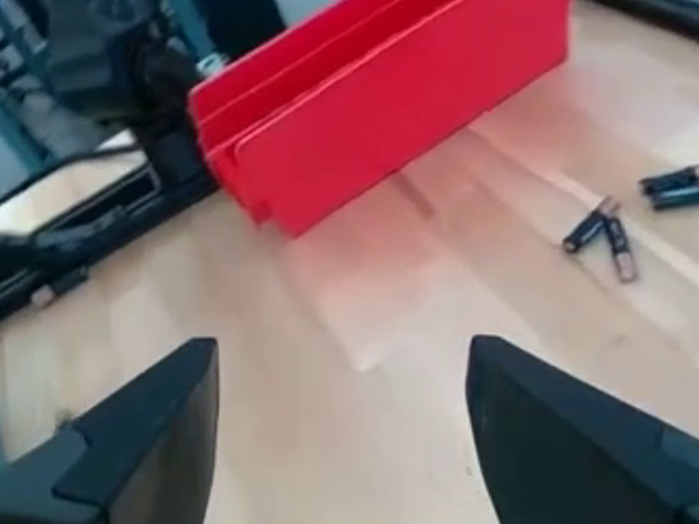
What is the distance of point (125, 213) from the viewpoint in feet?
1.881

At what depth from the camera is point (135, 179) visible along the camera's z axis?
1.986ft

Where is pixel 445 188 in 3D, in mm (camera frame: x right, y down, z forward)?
(67, -53, 500)

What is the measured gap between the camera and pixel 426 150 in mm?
533

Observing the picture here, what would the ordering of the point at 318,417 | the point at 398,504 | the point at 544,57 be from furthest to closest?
the point at 544,57 > the point at 318,417 > the point at 398,504

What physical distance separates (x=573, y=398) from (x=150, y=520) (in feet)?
0.172

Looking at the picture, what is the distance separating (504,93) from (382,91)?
11.5cm

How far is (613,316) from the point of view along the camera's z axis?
38.8cm

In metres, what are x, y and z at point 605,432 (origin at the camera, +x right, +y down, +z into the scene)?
(0.028, 0.019, 0.078)

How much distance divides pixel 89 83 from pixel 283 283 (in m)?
0.208

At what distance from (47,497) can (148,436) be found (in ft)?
0.047

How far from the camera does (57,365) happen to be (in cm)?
50.7

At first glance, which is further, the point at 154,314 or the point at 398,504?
the point at 154,314

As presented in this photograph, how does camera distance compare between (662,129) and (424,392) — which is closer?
(424,392)

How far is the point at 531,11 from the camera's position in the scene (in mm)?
508

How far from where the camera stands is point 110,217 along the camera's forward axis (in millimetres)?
568

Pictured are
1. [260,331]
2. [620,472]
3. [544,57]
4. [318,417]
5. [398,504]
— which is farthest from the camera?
[544,57]

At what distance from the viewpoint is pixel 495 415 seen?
0.323ft

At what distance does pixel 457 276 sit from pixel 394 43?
161 mm

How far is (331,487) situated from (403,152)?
0.257m

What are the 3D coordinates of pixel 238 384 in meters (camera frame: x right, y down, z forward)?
(-0.072, 0.078, 0.438)

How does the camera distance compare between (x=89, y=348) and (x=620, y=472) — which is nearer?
(x=620, y=472)

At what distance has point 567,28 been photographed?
0.538 metres
